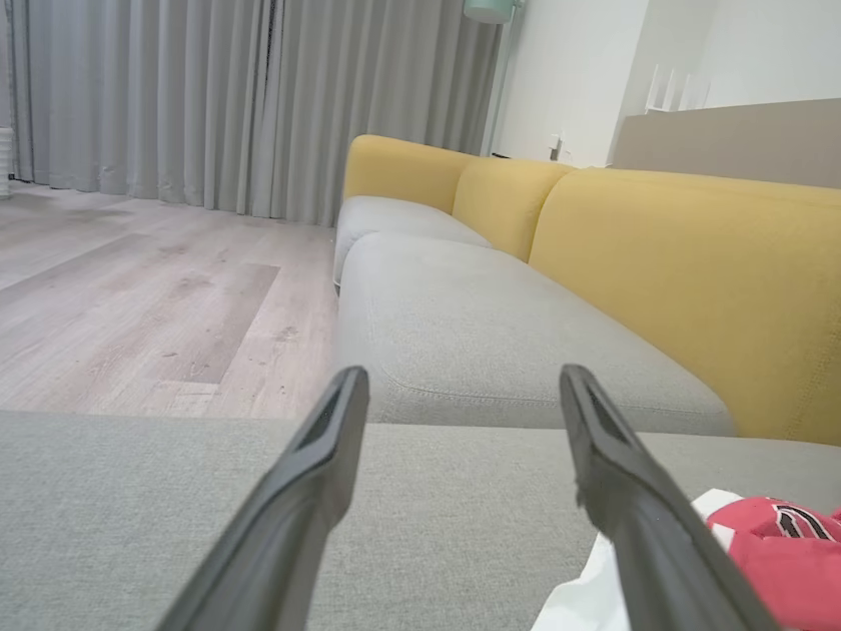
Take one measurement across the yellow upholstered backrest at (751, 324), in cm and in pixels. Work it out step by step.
True size ≈ 41.1 cm
Opposite edges: (735, 421), (775, 184)
Size in pixels = sqrt((775 - 735)^2 + (421 - 184)^2) = 240 px
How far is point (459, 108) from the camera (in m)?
3.39
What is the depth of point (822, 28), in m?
1.30
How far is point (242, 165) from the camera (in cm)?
320.1
